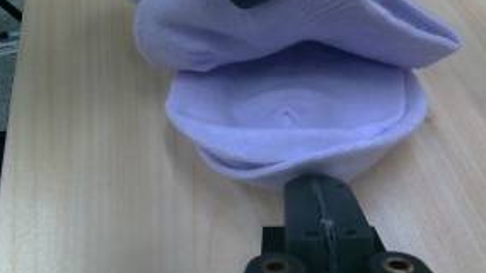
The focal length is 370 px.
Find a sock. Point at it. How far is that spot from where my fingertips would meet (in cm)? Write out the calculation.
Where the fingertips would meet: at (310, 207), depth ≈ 11.2 cm
Sock: at (200, 34), depth ≈ 10.8 cm
Forward = object depth - fingertip depth = 10.8 - 11.2 = -0.4 cm
Right of the fingertips ≈ -3.2 cm
Down from the fingertips ≈ -5.1 cm
Total distance = sqrt(forward^2 + right^2 + down^2) = sqrt((-0.4)^2 + (-3.2)^2 + (-5.1)^2) = 6.0 cm
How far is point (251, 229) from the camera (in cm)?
11.6
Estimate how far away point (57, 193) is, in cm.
12.6
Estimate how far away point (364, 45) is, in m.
0.11
